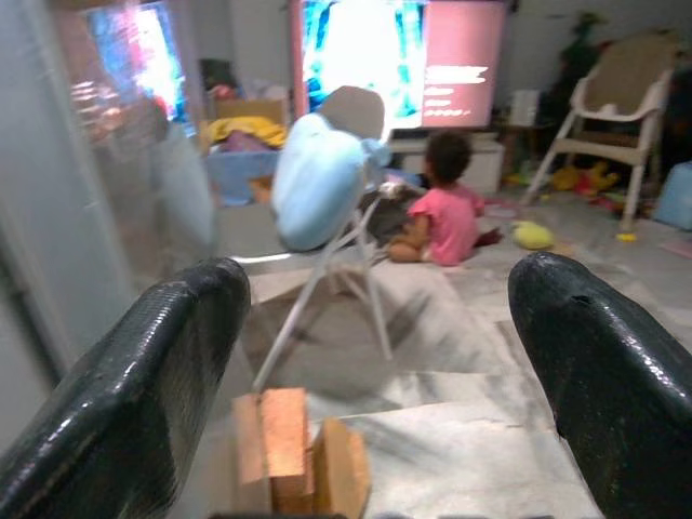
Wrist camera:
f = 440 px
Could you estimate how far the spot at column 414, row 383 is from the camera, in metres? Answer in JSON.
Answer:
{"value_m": 1.214}
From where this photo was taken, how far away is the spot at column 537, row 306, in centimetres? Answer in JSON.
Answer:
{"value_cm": 8.4}
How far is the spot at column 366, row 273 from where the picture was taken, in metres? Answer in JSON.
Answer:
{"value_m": 1.117}
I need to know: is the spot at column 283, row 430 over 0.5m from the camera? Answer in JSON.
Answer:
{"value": true}
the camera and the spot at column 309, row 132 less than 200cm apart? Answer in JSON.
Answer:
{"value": true}
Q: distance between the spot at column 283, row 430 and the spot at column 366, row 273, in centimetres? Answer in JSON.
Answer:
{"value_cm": 43.6}
